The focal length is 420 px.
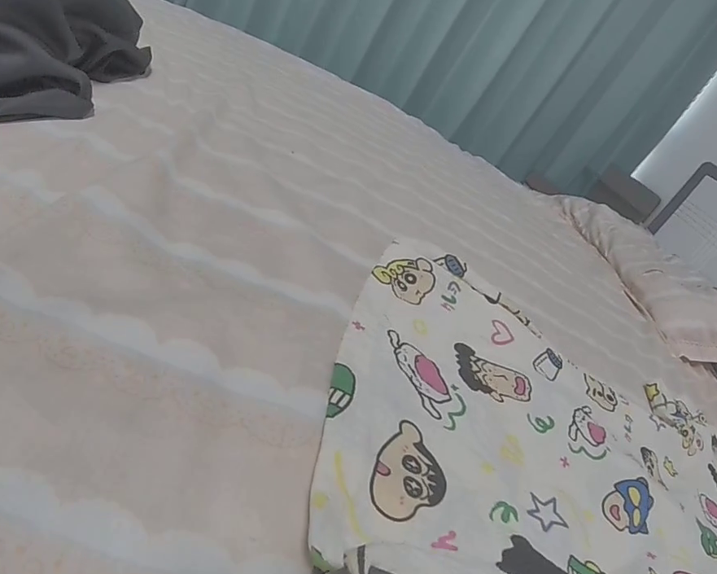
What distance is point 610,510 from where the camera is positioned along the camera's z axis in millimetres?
216

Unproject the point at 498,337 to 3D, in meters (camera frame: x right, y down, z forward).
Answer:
(0.104, 0.036, 0.302)

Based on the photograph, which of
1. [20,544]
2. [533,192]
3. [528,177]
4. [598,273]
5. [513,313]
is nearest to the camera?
[20,544]

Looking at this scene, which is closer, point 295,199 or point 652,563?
point 652,563

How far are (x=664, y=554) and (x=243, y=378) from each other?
0.960 feet

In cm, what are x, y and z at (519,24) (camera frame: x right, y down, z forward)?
(52.2, -88.0, 125.8)

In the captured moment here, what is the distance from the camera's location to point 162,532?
108mm

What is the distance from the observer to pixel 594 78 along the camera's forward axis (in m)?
1.364

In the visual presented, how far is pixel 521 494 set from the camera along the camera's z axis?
0.198 meters

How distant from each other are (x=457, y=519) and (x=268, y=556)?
0.290ft

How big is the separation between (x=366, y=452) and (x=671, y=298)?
85.9 cm

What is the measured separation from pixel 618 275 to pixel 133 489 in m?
1.013

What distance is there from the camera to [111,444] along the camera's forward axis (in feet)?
0.399

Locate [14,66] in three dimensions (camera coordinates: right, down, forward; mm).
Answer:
(-238, -165, 233)

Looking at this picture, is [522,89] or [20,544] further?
[522,89]

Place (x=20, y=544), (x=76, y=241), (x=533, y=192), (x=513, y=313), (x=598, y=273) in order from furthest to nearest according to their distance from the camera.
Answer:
1. (x=533, y=192)
2. (x=598, y=273)
3. (x=513, y=313)
4. (x=76, y=241)
5. (x=20, y=544)

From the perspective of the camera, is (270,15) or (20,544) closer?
(20,544)

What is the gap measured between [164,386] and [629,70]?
5.956 feet

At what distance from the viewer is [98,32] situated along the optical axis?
32.2 centimetres

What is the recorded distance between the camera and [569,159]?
1564 mm

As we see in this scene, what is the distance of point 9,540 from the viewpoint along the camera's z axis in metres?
0.082

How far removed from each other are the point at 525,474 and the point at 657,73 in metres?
1.785

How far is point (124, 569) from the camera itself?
3.67 inches
